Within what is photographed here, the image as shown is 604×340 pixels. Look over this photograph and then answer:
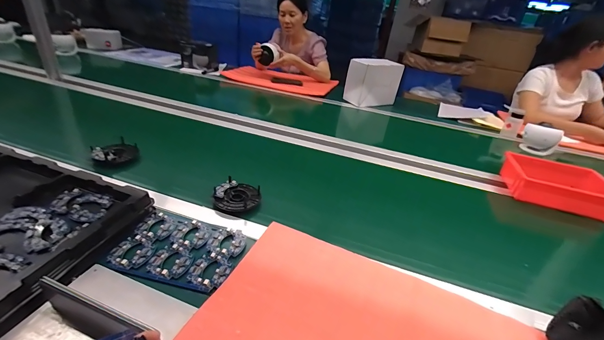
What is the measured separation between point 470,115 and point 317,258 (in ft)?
3.942

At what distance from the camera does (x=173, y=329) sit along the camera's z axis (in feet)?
1.220

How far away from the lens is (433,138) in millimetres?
1447

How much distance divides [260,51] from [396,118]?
79.5cm

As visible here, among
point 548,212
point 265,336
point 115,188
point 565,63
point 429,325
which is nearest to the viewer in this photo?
point 265,336

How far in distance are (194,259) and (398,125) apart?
1.273 m

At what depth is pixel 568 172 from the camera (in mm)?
805

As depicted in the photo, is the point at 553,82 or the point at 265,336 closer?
the point at 265,336

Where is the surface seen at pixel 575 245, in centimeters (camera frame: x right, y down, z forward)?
(75.6, 21.0, 79.1)

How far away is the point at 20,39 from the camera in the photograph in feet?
5.176

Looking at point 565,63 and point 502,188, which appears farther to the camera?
point 565,63

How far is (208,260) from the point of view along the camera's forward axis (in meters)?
0.481

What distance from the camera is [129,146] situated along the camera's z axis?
765 millimetres

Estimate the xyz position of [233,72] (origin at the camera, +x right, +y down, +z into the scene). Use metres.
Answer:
(-0.386, -0.553, 1.623)

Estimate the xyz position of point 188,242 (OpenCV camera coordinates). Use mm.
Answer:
(-200, 128, 506)

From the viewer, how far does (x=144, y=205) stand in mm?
544

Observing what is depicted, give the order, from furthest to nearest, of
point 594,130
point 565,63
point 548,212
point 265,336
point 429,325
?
point 565,63 > point 594,130 > point 548,212 > point 429,325 > point 265,336

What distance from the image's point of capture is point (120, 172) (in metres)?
0.702

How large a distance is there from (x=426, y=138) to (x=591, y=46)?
778mm

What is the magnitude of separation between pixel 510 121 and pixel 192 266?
4.461 feet

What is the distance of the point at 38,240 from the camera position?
0.456m

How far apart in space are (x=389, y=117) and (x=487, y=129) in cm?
43.8

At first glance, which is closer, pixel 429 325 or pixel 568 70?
pixel 429 325
